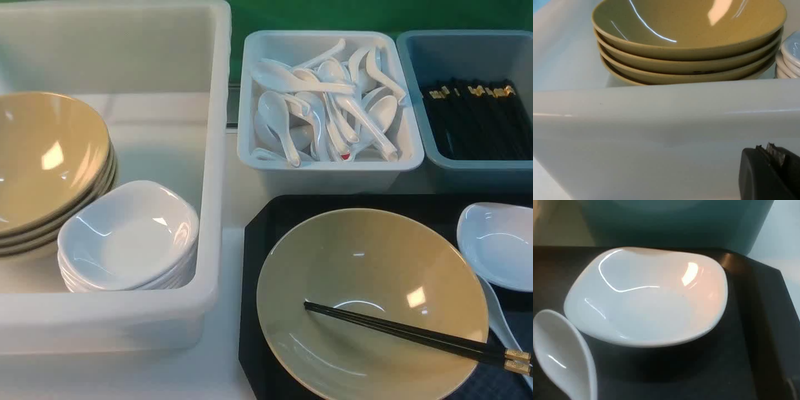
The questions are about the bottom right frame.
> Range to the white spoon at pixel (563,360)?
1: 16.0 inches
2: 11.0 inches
2: 11.0 inches
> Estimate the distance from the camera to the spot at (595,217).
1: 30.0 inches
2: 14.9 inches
2: 14.9 inches
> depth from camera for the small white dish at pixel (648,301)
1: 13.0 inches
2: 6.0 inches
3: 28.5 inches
1: 13.0 inches
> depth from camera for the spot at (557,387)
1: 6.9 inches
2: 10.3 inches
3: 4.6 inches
2: 10.3 inches
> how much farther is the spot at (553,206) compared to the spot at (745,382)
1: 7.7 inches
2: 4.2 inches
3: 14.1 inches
1: 7.7 inches
